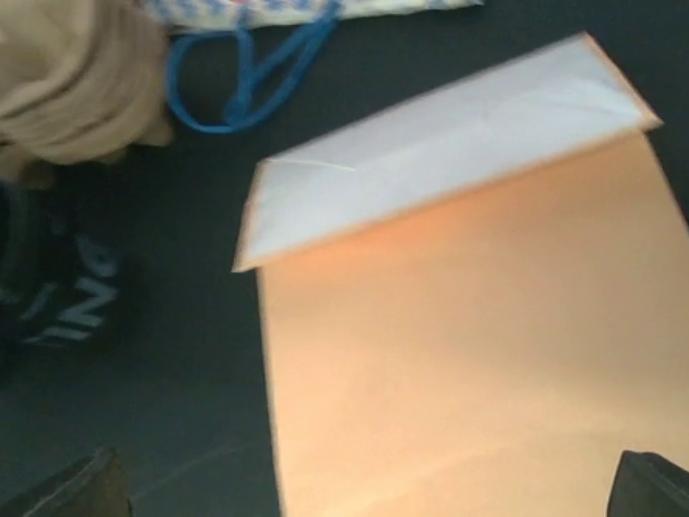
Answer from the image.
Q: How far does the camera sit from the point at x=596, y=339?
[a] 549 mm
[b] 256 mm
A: [b]
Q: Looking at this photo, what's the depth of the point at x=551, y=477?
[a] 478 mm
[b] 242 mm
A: [b]
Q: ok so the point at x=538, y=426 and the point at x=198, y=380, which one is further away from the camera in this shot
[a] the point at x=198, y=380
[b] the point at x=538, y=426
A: [a]
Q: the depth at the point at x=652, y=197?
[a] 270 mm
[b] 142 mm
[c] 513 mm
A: [a]
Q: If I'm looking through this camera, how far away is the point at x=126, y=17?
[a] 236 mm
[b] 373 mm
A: [b]
